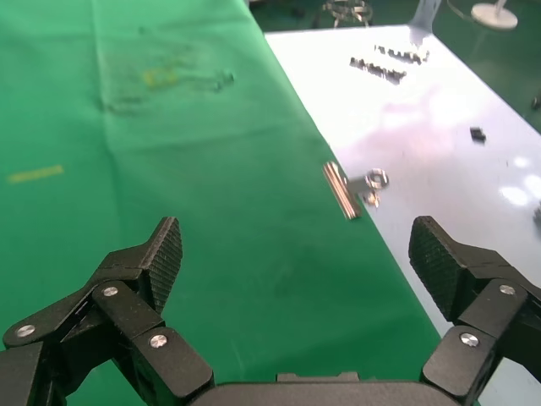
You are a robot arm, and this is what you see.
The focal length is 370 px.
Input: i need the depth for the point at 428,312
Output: 32.3cm
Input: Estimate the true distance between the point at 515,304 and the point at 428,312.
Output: 25.9cm
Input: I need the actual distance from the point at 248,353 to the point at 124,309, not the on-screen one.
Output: 19.4cm
